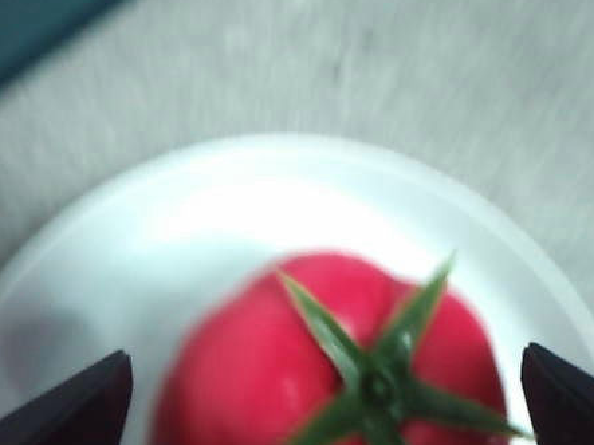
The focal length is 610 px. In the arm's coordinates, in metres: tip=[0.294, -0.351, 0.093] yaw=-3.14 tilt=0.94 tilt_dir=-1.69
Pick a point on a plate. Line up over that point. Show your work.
Plate: pixel (227, 204)
Spot straight below the gripper: (334, 364)
Gap right in the image ≈ -0.027 m
Gap up in the image ≈ 0.069 m
Image right, in the arm's axes = (cos(yaw), sin(yaw)) = (cos(-3.14), sin(-3.14)) = (-1.000, -0.002)
Image up, in the arm's axes = (-sin(yaw), cos(yaw)) = (0.002, -1.000)
Move = gap right × image right + gap up × image up = -0.027 × (-1.000, -0.002) + 0.069 × (0.002, -1.000) = (0.027, -0.069) m
Target = tip + move = (0.294, -0.351) + (0.027, -0.069) = (0.321, -0.420) m
Distance to move = √(0.027² + (-0.069)²) = 0.074 m
Lined up before moving (within 0.02 m)? 0.074 ≥ 0.02, so no
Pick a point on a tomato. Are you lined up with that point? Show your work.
Tomato: pixel (333, 420)
Spot straight below the gripper: (334, 364)
Gap right in the image ≈ -0.001 m
Gap up in the image ≈ -0.012 m
Image right, in the arm's axes = (cos(yaw), sin(yaw)) = (cos(-3.14), sin(-3.14)) = (-1.000, -0.002)
Image up, in the arm's axes = (-sin(yaw), cos(yaw)) = (0.002, -1.000)
Move = gap right × image right + gap up × image up = -0.001 × (-1.000, -0.002) + (-0.012) × (0.002, -1.000) = (0.001, 0.012) m
Target = tip + move = (0.294, -0.351) + (0.001, 0.012) = (0.295, -0.339) m
Distance to move = √(0.001² + 0.012²) = 0.012 m
Lined up (within 0.02 m)? 0.012 < 0.02, so yes
